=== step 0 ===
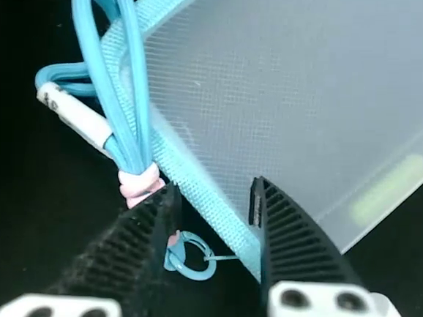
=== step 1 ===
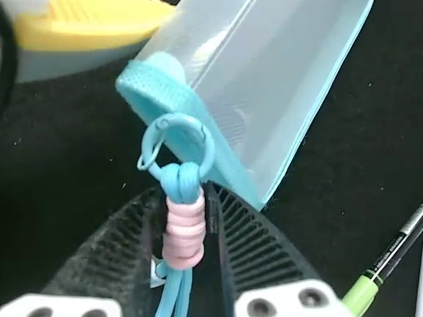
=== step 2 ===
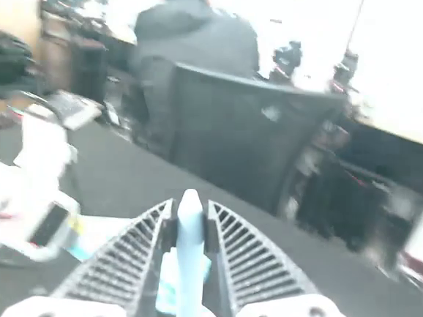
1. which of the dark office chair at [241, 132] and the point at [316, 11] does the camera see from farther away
point at [316, 11]
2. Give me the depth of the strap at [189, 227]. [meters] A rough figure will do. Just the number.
0.13
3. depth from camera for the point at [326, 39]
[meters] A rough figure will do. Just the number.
1.90
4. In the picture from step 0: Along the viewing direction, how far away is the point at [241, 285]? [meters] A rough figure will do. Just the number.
0.16
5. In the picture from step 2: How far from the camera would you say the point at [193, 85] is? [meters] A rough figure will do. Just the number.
0.79
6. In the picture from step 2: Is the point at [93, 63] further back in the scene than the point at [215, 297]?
Yep
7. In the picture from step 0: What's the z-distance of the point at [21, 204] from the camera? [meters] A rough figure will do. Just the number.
0.14
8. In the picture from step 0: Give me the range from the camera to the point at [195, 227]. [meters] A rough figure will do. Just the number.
0.15
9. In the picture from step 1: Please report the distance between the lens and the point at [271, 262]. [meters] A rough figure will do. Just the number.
0.09
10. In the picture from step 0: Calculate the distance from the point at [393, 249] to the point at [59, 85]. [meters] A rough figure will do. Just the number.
0.17
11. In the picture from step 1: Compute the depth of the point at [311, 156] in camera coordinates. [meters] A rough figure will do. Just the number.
0.23
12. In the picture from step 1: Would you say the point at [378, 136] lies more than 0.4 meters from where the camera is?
Nope
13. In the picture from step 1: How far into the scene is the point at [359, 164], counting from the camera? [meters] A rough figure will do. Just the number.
0.23
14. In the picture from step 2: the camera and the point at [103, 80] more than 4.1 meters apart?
Nope
